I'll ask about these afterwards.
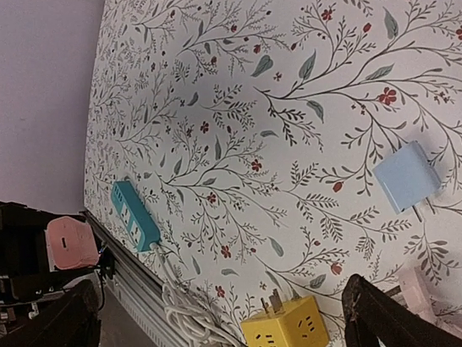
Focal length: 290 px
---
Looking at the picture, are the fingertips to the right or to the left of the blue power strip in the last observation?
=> right
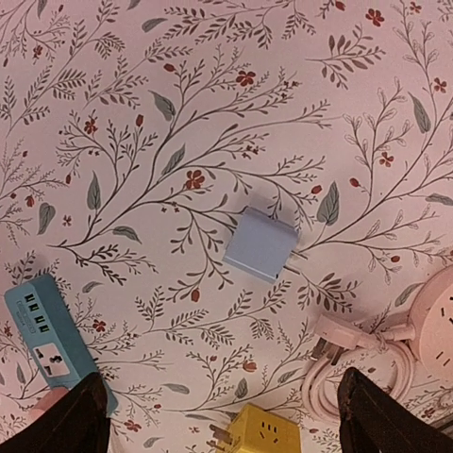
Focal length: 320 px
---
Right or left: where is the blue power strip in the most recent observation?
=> left
